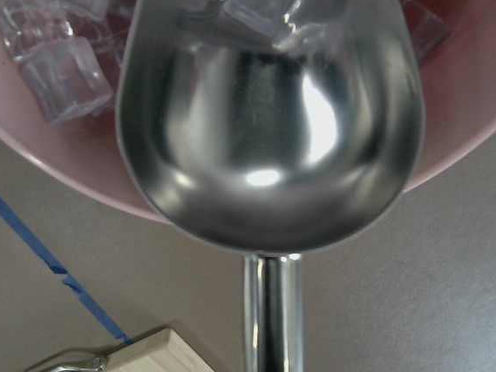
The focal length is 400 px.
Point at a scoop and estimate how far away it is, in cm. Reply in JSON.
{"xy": [271, 149], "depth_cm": 12.7}
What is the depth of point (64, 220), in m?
0.268
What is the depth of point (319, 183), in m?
0.128
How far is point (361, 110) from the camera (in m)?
0.133
